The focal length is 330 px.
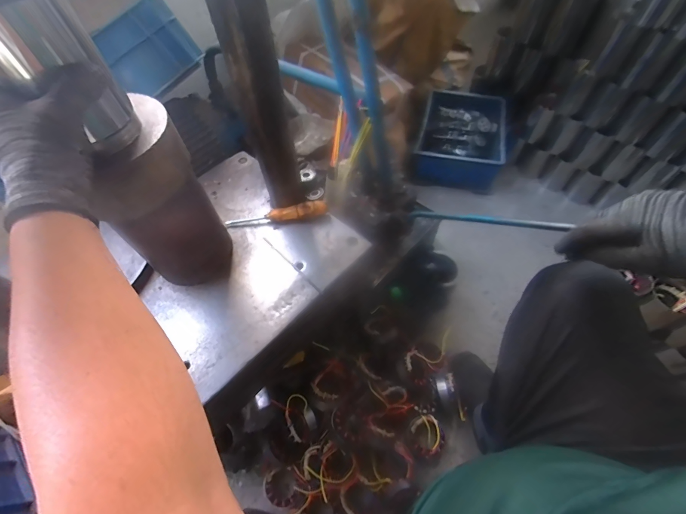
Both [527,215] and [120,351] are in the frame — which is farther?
[527,215]

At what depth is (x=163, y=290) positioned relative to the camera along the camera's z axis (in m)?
0.540

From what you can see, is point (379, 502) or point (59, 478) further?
point (379, 502)

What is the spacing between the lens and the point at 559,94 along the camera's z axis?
103.0 centimetres

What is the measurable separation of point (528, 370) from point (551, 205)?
835mm

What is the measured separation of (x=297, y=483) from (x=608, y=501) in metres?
0.615

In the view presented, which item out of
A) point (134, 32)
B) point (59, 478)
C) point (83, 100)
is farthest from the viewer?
point (134, 32)

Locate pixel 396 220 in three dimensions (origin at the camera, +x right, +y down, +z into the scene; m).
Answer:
(0.123, -0.084, 0.748)

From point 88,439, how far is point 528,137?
1343 mm

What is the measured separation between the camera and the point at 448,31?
103.9 cm

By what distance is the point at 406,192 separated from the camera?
778 millimetres

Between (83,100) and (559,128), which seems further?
(559,128)

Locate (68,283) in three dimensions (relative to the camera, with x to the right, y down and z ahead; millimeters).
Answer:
(-184, 18, 219)

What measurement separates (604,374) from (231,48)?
624mm

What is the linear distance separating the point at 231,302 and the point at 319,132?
489 mm

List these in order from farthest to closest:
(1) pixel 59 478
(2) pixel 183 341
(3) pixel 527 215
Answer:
(3) pixel 527 215 → (2) pixel 183 341 → (1) pixel 59 478

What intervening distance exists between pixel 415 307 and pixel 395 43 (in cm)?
86.5

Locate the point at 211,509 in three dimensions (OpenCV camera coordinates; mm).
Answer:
(-71, 137, 178)

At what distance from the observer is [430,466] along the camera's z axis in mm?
748

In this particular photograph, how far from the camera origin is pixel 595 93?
94.2cm

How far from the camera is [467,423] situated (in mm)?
771

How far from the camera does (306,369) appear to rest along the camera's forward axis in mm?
779

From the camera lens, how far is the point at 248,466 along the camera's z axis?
0.755 meters
